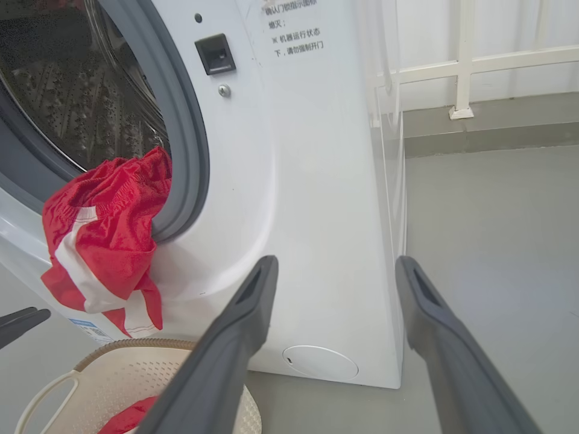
Range to the steel drum at (62, 90)?
A: 190cm
B: 78cm
C: 50cm
D: 122cm

C

How far is the round filter cap at (321, 361) from the cream basket at (140, 374)?
A: 14cm
B: 30cm

B

Say the depth of the round filter cap at (321, 361).
A: 38cm
B: 77cm
C: 19cm

A

